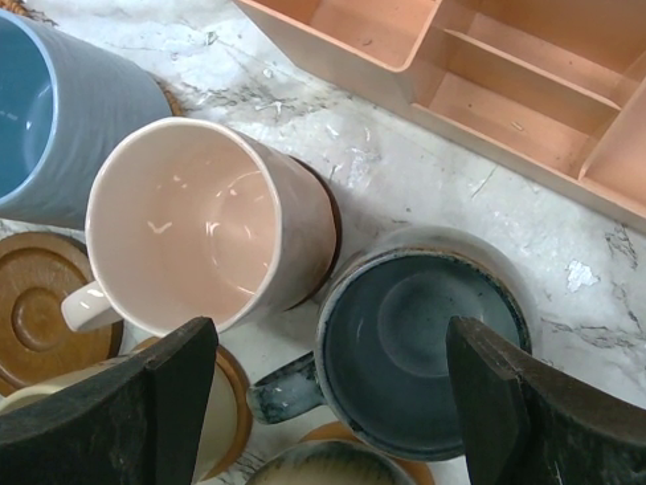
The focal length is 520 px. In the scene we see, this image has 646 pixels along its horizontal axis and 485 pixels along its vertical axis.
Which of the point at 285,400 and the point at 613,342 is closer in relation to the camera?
the point at 285,400

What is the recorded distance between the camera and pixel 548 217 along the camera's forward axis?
0.26 meters

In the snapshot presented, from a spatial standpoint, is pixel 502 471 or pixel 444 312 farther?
pixel 444 312

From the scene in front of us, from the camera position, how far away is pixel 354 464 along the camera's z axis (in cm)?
22.6

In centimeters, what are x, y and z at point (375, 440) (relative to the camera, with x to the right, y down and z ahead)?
(2.0, 7.4, 19.1)

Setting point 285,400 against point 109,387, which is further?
point 285,400

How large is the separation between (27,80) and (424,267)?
0.24 metres

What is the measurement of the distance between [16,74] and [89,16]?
0.07m

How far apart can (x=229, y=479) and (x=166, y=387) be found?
230mm

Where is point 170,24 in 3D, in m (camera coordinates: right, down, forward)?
(-0.090, -0.128, 0.316)

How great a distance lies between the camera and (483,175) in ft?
0.89

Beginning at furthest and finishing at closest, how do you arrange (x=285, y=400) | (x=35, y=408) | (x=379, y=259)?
(x=285, y=400) > (x=379, y=259) > (x=35, y=408)

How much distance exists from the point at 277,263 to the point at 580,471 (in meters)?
0.14

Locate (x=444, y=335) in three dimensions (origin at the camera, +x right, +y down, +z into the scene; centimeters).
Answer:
(6.2, 4.8, 26.3)

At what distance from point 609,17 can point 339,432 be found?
229 millimetres

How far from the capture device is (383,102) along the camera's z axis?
0.879ft

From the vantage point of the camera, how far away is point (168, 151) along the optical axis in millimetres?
230

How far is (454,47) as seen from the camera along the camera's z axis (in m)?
0.23

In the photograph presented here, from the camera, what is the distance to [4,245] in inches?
13.12

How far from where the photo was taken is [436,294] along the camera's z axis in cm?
26.6

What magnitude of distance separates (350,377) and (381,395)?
17mm

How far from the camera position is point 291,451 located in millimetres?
244

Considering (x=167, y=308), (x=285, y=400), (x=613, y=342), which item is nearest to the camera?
(x=285, y=400)
